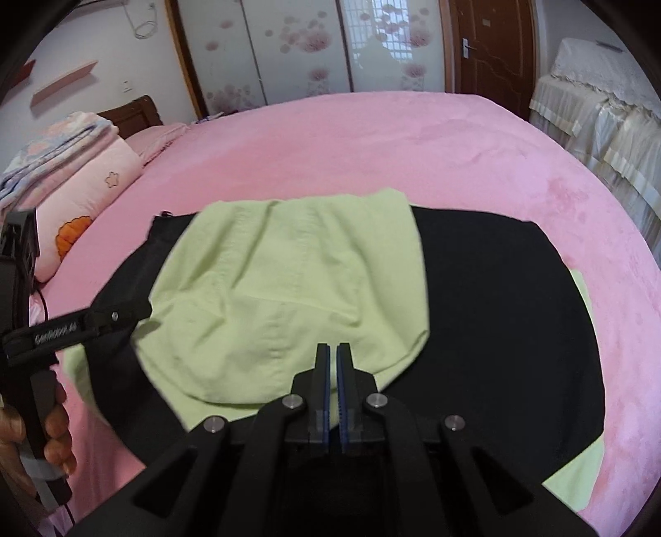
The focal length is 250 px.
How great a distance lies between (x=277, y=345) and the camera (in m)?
0.148

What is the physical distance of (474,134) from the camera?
439mm

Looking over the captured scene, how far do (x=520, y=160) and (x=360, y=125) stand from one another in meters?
0.384

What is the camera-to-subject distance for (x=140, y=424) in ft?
0.447

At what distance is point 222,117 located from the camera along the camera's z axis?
3.704 feet

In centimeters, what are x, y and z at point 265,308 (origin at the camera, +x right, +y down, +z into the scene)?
(-4.4, 1.7, 16.2)

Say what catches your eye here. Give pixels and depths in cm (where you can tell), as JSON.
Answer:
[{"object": "light green garment", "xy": [289, 289], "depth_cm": 19.9}, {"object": "black cloth", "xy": [496, 310], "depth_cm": 15.8}, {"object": "pink bed", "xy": [372, 145], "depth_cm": 42.6}, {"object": "folded quilt", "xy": [83, 174]}, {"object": "brown door", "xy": [488, 41]}, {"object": "black cable", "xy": [46, 311]}]

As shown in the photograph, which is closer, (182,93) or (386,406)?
(386,406)

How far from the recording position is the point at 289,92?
151.1 cm

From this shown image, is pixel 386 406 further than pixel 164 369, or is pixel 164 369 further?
pixel 164 369

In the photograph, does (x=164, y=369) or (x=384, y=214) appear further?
(x=384, y=214)

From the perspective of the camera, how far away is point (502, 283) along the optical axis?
16.9 centimetres

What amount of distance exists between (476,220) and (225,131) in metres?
1.012

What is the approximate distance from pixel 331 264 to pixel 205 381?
131 mm

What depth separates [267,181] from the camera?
38.3cm

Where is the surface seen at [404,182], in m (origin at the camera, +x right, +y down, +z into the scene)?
(0.098, -0.134, 0.312)

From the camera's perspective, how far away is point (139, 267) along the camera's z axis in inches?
10.77

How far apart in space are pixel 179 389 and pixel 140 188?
781mm
